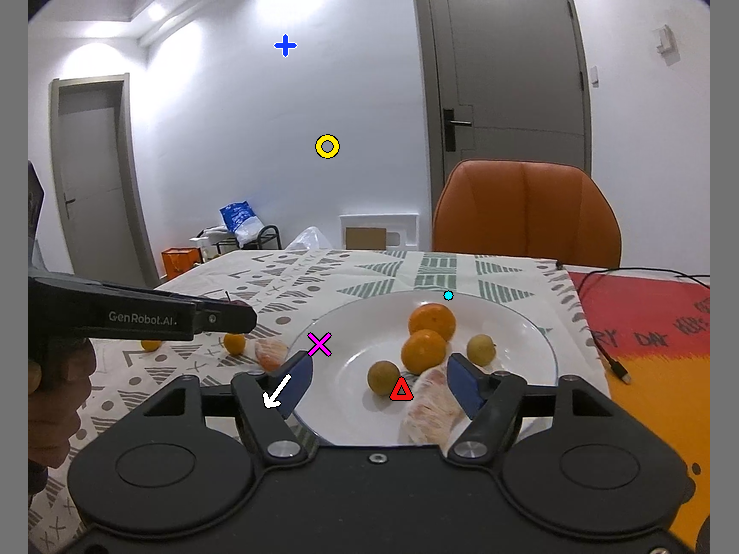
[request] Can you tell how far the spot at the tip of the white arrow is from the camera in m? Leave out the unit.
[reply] 0.073
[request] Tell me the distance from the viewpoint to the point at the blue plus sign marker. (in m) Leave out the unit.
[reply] 1.498
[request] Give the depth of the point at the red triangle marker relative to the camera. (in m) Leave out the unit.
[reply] 0.241
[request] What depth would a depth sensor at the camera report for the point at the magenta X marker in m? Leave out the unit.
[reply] 0.265
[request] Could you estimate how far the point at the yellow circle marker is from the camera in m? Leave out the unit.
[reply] 1.708
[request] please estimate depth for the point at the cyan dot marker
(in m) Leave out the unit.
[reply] 0.311
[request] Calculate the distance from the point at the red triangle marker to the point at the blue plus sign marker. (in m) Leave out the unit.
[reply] 2.064
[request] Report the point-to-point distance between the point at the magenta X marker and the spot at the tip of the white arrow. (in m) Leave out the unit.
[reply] 0.195
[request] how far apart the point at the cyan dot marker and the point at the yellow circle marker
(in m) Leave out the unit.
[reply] 1.645
